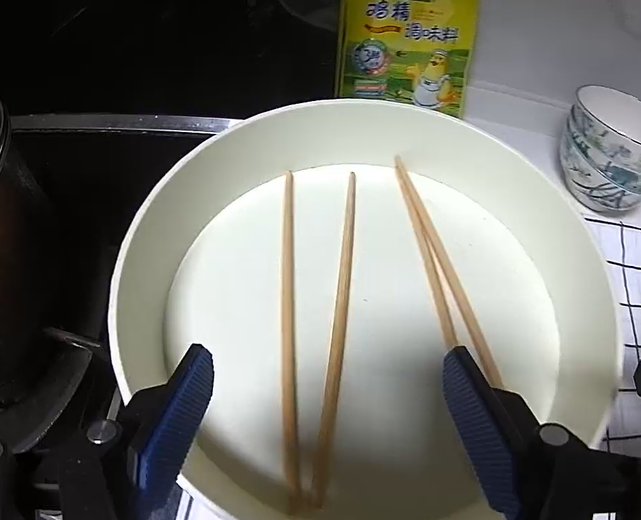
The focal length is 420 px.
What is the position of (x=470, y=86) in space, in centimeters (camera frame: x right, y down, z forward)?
(15.8, -18.2, 38.7)

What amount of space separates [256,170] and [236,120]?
0.107m

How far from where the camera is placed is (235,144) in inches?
10.67

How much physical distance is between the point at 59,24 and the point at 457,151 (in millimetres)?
392

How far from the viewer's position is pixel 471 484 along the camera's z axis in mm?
196

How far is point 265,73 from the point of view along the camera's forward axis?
33.2cm

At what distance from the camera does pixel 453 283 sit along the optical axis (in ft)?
0.878

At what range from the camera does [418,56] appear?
35.1cm

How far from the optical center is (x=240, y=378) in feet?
0.753

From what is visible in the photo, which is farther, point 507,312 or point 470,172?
point 470,172

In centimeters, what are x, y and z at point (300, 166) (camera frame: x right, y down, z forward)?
(-1.5, -7.3, 31.4)

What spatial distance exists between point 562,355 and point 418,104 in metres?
0.267

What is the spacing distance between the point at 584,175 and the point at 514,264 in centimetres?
13.0

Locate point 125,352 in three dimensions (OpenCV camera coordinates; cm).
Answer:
(-9.6, 4.6, 18.4)

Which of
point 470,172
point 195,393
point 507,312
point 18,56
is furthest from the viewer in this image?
point 18,56

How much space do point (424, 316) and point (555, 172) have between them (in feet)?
0.814

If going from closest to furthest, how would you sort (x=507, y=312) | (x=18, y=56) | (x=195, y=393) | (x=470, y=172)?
(x=195, y=393)
(x=507, y=312)
(x=470, y=172)
(x=18, y=56)

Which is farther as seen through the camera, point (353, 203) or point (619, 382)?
point (353, 203)

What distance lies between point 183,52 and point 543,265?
1.135 feet

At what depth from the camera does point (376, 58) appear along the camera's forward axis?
1.156 ft

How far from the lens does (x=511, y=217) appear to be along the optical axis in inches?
11.39

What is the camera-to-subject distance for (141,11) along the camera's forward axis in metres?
0.288

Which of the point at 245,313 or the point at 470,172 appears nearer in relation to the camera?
the point at 245,313
